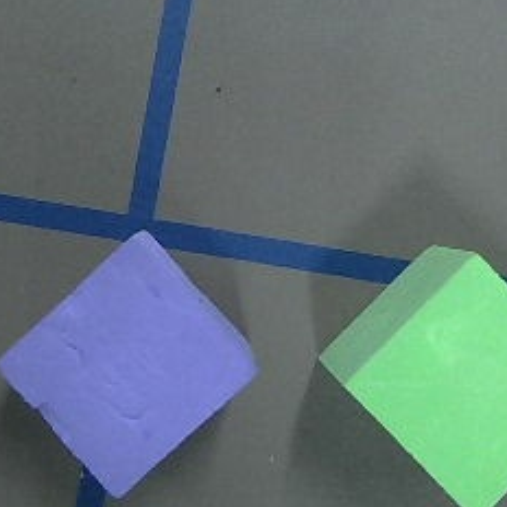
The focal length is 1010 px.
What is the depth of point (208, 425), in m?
0.375
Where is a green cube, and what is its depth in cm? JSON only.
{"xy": [446, 359], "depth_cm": 31.8}
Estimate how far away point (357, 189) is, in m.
0.380
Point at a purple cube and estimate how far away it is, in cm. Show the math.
Location: (136, 359)
Opposite edges: (56, 431), (204, 295)
Span in the image = sqrt((204 - 56)^2 + (431 - 295)^2) = 201 px
Real span ≈ 6.3 cm
Distance = focal length * real span / span in the image = 1010 * 6.3 / 201 = 31.7 cm
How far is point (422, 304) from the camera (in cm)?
32.0
